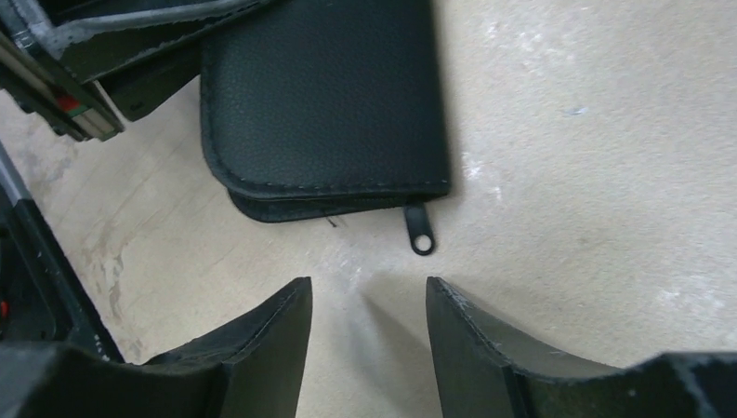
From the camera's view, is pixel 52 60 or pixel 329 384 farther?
pixel 329 384

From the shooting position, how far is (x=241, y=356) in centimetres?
7.4

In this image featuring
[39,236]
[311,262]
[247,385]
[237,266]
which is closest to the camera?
[247,385]

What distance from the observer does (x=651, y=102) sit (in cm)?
12.6

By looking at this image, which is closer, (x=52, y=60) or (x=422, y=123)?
(x=52, y=60)

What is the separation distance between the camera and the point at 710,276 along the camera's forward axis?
114 millimetres

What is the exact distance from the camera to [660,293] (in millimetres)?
119

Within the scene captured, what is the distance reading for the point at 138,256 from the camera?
24.1 centimetres

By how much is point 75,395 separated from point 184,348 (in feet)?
0.159

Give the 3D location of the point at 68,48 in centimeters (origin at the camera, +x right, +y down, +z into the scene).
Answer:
(-8.7, -4.6, 11.7)

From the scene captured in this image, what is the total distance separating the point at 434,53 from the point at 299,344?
0.394 feet

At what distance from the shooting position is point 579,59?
0.138 m

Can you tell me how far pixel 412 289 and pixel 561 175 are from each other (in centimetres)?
6.8

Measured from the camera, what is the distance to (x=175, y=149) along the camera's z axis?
23.7 centimetres

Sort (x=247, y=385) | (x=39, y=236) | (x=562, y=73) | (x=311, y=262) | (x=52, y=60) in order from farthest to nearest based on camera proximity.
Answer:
1. (x=39, y=236)
2. (x=311, y=262)
3. (x=562, y=73)
4. (x=52, y=60)
5. (x=247, y=385)

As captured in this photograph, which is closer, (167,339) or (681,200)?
(681,200)

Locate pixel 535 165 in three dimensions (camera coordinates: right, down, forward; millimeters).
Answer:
(59, -15, 141)

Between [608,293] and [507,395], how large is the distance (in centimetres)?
8.5

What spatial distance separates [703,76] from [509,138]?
5.8cm

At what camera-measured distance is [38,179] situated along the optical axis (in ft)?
1.027

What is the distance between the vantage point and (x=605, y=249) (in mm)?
127

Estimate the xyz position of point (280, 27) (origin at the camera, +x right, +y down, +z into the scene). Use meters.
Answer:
(-0.034, -0.069, 0.156)

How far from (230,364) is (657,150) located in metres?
0.134
